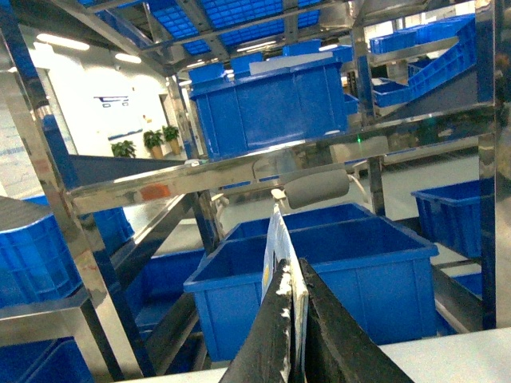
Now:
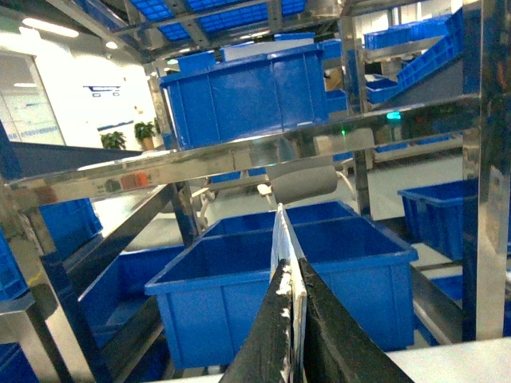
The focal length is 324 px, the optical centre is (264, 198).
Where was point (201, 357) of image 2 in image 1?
[234, 349]
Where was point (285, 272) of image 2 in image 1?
on the gripper
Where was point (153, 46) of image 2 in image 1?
[175, 60]
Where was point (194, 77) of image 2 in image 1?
[221, 90]
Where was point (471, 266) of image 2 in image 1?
[489, 261]
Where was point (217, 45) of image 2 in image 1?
[235, 57]
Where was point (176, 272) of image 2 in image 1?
[209, 272]
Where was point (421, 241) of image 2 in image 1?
[436, 240]
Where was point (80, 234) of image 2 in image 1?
[115, 239]
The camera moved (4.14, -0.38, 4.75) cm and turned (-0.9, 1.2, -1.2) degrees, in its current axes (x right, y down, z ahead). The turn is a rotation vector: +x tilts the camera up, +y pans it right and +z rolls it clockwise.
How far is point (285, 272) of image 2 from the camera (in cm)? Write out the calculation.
In image 1: it moves with the camera, so can't triangulate
Depth: about 8.7 cm
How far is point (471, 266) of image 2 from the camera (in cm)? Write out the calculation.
In image 1: (489, 261)
Lens distortion: small
Without the rotation = (489, 261) rotated by (0.9, -1.2, 1.2) degrees = (477, 259)
Parallax in y = 259 - 266 = -7 px, too small to triangulate
Depth: about 45.5 cm
